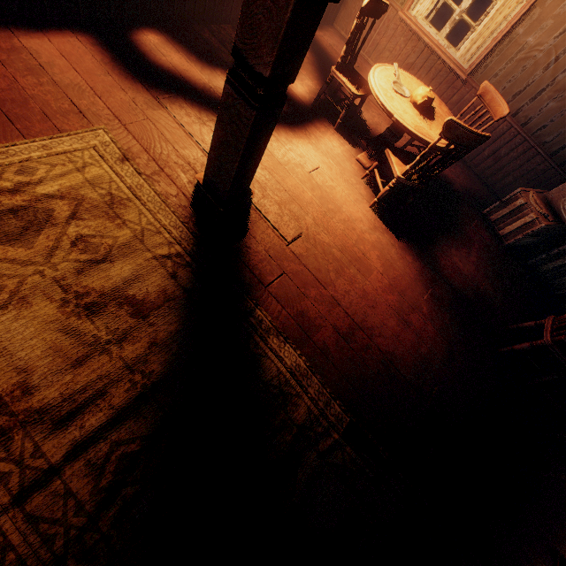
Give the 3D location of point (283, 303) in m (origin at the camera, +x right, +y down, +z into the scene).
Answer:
(0.00, 0.18, 2.44)

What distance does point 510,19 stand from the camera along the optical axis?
409 cm

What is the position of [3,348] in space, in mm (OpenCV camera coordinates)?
(-1550, 360, 1567)

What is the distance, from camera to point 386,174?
4.01 metres

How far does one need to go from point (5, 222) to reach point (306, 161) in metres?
2.82

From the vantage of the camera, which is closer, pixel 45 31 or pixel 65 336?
pixel 65 336

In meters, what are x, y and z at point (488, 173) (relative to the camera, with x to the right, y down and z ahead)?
(3.78, -2.01, 5.20)

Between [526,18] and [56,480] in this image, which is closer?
[56,480]

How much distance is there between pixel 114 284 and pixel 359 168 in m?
3.27

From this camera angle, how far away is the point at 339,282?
280 centimetres

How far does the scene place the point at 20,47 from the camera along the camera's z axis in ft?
8.13

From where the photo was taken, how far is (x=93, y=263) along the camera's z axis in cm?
194

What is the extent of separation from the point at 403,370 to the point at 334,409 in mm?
884

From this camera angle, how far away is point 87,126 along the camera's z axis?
7.91ft

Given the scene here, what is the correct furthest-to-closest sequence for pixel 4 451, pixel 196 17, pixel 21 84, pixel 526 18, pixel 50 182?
pixel 526 18
pixel 196 17
pixel 21 84
pixel 50 182
pixel 4 451

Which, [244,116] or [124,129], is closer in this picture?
[244,116]

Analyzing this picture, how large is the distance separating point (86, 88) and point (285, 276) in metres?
2.48

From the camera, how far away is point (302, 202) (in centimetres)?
308

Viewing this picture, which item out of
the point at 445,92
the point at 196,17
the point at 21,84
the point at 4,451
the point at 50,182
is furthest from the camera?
the point at 445,92

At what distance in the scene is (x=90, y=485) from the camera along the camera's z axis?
147 cm

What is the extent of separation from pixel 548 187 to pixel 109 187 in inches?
254

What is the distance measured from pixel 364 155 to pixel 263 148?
2.30 metres

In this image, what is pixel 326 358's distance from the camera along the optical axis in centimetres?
239
